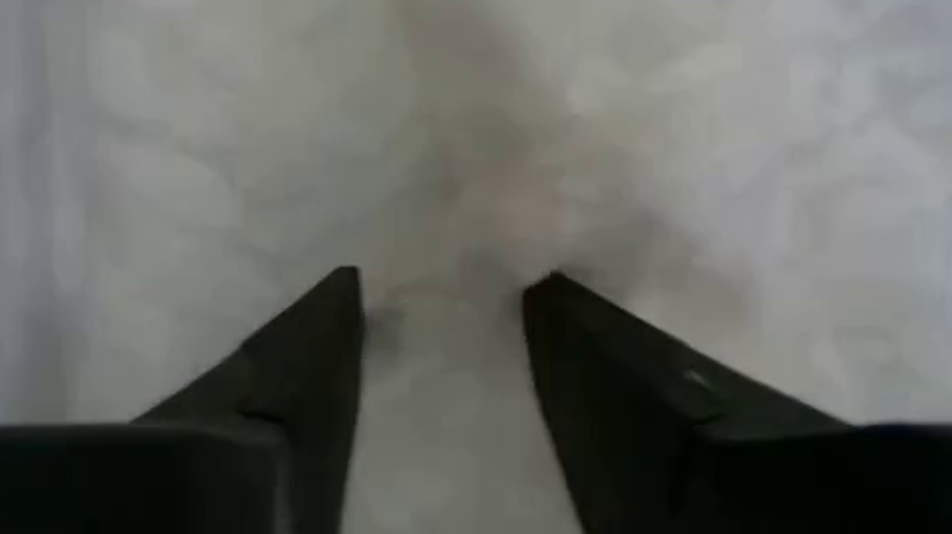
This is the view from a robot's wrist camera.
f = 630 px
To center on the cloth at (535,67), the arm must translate right.
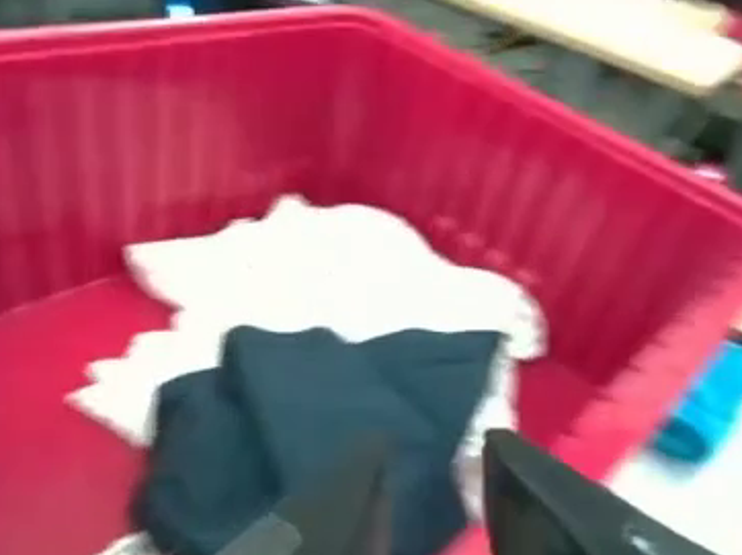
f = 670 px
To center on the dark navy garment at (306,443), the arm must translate left.
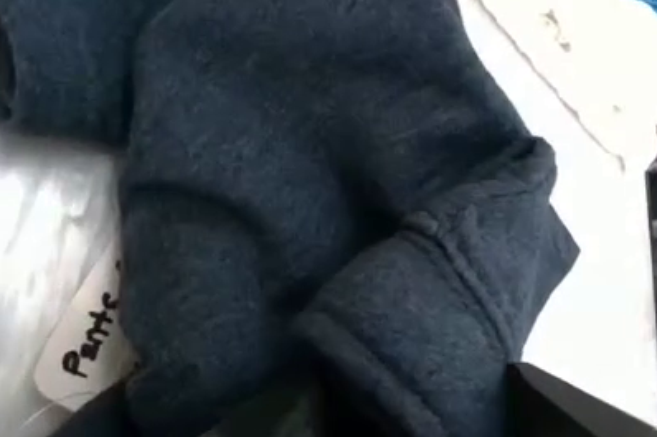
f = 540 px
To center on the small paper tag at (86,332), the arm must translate left.
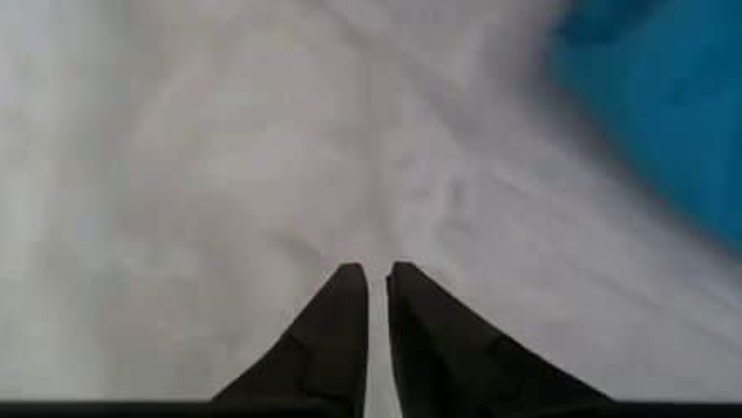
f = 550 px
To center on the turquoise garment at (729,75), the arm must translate right.
